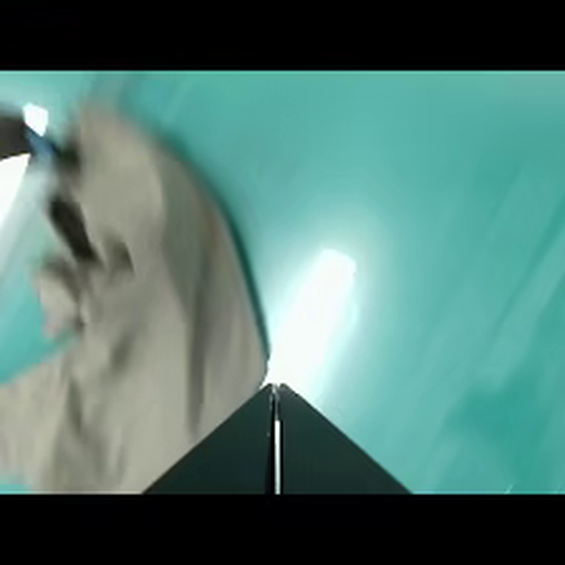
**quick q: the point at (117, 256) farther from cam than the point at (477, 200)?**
Yes.

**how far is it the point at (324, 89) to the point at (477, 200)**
16.6 centimeters.

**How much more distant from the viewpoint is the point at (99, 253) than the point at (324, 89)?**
8.2 centimeters.

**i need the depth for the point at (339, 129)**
49.3 centimeters.

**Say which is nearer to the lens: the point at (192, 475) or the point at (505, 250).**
The point at (192, 475).

